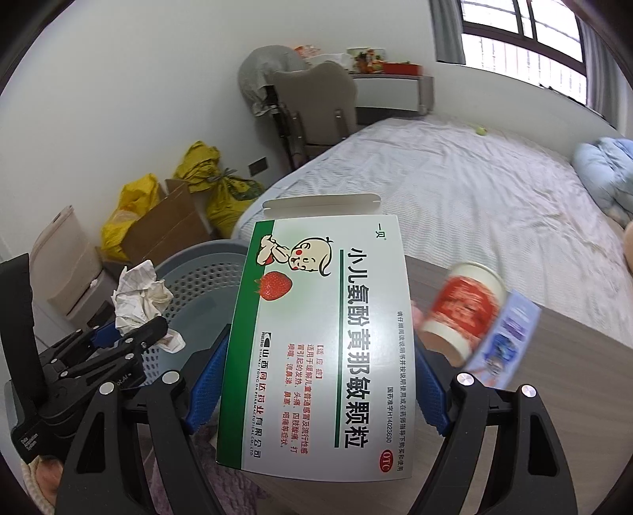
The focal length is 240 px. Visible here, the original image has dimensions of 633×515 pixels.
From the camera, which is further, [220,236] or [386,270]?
[220,236]

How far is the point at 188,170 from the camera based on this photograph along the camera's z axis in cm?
106.3

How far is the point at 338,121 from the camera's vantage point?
1059mm

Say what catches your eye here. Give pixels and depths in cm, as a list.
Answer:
- opened medicine carton [328, 344]: 9.3 cm

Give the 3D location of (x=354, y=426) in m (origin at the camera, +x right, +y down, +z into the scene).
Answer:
(0.014, 0.057, 0.075)

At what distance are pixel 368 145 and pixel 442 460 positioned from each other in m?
0.981

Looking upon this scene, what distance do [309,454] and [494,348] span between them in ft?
0.634

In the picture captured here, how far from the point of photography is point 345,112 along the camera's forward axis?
1.004m

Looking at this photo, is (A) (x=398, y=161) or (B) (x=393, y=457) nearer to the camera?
(B) (x=393, y=457)

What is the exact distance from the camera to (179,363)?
357 millimetres

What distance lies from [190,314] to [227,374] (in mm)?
363

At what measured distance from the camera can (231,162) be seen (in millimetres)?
1375

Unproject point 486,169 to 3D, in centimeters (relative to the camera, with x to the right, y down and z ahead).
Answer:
(58.4, -34.8, 64.0)

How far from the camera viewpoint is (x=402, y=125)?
3.298ft

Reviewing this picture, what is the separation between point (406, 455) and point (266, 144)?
179.1 cm

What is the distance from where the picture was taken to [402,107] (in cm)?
103.4

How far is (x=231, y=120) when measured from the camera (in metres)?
1.233

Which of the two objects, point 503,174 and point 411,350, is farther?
point 503,174
